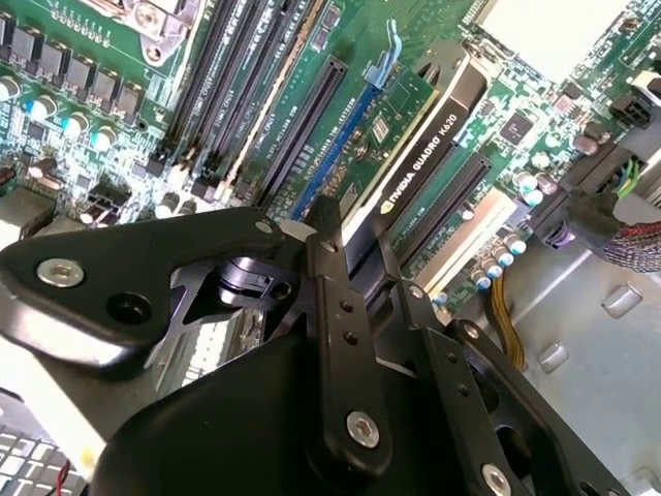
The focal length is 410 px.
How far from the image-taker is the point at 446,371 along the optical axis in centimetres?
8.8

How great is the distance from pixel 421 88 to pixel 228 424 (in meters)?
0.11

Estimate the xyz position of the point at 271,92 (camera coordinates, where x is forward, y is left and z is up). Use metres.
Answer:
(0.175, 0.025, 0.066)

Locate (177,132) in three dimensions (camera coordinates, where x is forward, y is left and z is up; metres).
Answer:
(0.182, 0.068, 0.051)

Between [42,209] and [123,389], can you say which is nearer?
[123,389]

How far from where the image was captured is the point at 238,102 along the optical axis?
0.576 ft

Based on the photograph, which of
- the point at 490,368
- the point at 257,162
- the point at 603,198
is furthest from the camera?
the point at 257,162

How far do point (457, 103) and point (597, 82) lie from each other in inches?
3.94

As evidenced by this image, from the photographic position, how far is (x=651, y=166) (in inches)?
7.24

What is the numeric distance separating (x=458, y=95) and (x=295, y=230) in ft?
0.21

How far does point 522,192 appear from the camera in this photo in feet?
0.66

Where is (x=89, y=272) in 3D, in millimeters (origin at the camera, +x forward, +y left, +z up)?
(68, 40, -4)

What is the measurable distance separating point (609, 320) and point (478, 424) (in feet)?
0.43

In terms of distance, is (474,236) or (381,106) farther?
(474,236)

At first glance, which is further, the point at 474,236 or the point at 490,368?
the point at 474,236

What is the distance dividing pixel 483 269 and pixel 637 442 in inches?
4.00

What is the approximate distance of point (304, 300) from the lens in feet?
0.32

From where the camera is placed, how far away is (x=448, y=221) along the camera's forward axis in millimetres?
211

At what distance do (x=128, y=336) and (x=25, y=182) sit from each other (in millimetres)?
181

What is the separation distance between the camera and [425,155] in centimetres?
13.1

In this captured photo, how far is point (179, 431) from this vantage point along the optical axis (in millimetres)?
57

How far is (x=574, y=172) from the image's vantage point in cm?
19.5

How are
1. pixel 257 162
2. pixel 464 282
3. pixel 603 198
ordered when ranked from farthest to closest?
1. pixel 464 282
2. pixel 257 162
3. pixel 603 198
